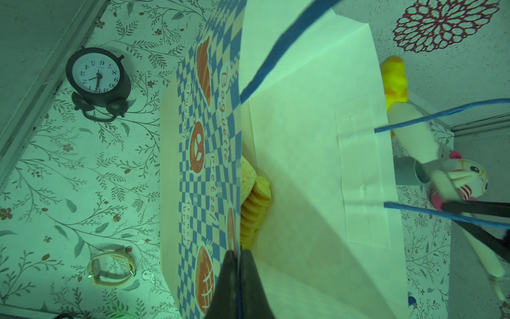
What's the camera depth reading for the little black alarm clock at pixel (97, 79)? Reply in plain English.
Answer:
Roughly 312 mm from the viewpoint.
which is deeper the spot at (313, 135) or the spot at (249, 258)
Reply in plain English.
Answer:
That would be the spot at (313, 135).
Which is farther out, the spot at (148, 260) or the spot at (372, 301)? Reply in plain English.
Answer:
The spot at (148, 260), by depth.
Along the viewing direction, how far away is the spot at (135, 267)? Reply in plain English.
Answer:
About 320 mm.
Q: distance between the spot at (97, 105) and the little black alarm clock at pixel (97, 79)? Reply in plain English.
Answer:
Approximately 45 mm.
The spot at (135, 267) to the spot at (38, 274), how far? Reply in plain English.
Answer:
Around 139 mm.
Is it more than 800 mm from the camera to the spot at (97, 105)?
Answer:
Nope
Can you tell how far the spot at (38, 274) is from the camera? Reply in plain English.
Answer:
The depth is 281 mm.
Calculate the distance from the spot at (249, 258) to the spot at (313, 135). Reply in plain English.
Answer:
The distance is about 195 mm.
